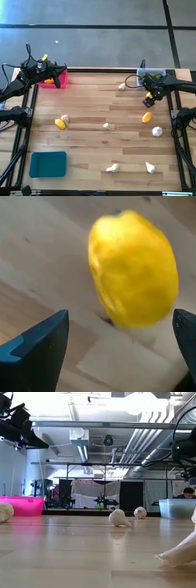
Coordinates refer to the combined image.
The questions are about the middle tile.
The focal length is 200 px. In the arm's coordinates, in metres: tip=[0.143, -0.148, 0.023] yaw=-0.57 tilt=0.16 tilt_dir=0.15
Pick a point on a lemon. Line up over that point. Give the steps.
Lemon: pixel (134, 268)
Where the gripper would land: (125, 317)
Offset right in the image ≈ 0.001 m
Offset up in the image ≈ 0.029 m
Image right, in the arm's axes = (cos(yaw), sin(yaw)) = (cos(-0.57), sin(-0.57)) = (0.842, -0.540)
Image up, in the arm's axes = (-sin(yaw), cos(yaw)) = (0.540, 0.842)
Move = offset right · image right + offset up · image up = 0.001 · (0.842, -0.540) + 0.029 · (0.540, 0.842) = (0.017, 0.024) m
Goal = tip + move = (0.143, -0.148) + (0.017, 0.024) = (0.160, -0.124) m
Length of the move = √(0.017² + 0.024²) = 0.029 m
Already lined up (within 0.02 m)? 0.029 ≥ 0.02, so no
